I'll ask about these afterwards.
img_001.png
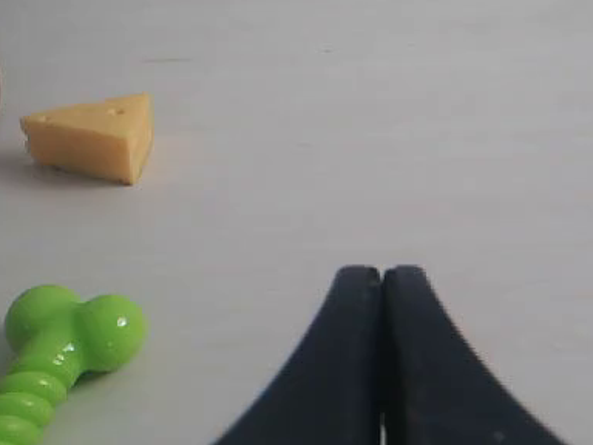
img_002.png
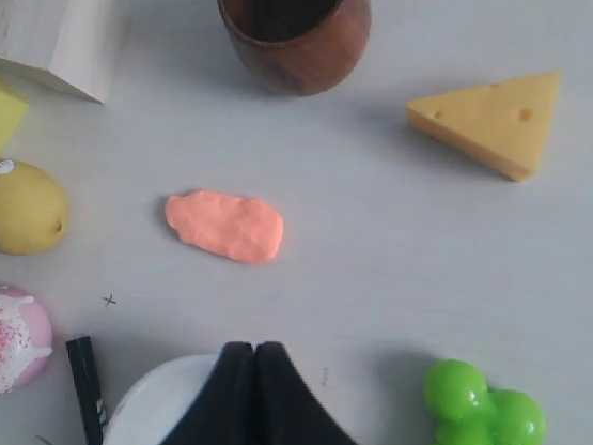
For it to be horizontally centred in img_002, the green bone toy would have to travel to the left.
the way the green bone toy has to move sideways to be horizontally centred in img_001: right.
